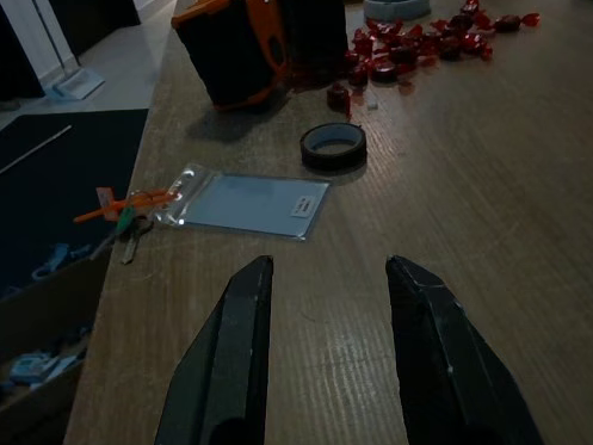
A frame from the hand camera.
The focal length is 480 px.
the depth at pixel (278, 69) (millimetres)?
About 415 millimetres.
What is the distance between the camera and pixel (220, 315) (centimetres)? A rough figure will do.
Approximately 9 centimetres.
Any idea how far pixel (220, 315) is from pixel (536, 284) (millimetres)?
Best guess: 197 millimetres.
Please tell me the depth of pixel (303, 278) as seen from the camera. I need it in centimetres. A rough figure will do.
26 centimetres.
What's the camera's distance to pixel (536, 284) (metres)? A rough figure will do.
Pixel (536, 284) sits about 0.23 metres away.
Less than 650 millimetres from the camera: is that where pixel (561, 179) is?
Yes.
